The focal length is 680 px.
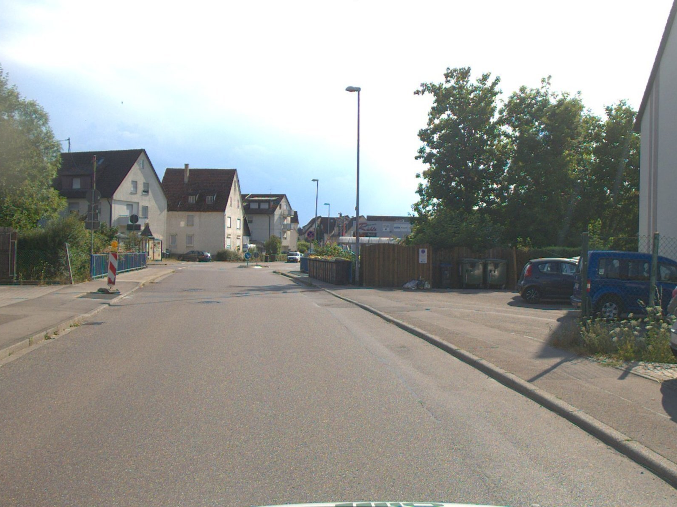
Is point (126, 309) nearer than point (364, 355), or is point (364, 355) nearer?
point (364, 355)

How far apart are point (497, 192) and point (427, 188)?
4970 mm

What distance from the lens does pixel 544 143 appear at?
39529 mm

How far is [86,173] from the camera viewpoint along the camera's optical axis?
77.5 meters

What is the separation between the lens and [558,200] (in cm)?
3731

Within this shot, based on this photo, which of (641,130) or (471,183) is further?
(471,183)

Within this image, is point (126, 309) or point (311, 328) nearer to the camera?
point (311, 328)

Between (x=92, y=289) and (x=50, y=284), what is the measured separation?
1798 mm

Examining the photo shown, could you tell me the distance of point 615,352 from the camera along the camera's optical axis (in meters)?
10.0

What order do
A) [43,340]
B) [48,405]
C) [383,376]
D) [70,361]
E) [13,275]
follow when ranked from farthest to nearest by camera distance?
[13,275] → [43,340] → [70,361] → [383,376] → [48,405]

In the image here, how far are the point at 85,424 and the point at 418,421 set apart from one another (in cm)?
319

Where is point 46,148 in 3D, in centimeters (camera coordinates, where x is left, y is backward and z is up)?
(1742, -4115, 598)

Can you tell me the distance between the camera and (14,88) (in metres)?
40.3

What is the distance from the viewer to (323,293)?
25.5 meters

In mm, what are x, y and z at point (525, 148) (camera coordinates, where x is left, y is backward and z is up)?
(-10560, -38347, 5677)

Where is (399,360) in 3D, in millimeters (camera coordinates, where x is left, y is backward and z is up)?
(-906, -10178, -1525)

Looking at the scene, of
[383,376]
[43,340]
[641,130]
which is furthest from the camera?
[641,130]

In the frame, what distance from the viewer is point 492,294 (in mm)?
26198

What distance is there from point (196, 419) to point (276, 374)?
2.37 metres

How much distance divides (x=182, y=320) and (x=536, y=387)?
32.7ft

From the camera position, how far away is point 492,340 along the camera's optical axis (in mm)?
11630

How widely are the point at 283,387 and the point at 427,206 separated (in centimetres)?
3663

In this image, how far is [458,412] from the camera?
709 cm
